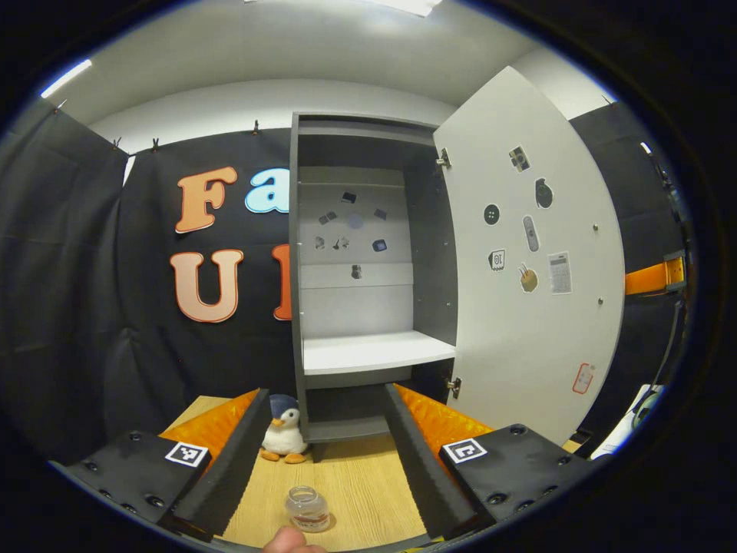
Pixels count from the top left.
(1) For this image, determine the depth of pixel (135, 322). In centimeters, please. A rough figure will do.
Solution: 64 centimeters
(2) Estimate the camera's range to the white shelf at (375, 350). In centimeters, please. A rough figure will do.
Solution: 55 centimeters
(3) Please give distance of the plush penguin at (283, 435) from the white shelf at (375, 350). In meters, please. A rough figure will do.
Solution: 0.34 meters
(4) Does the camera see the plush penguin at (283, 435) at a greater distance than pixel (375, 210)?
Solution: no
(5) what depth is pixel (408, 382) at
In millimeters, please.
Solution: 726 millimeters
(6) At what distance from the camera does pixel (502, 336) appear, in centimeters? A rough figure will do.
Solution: 38 centimeters
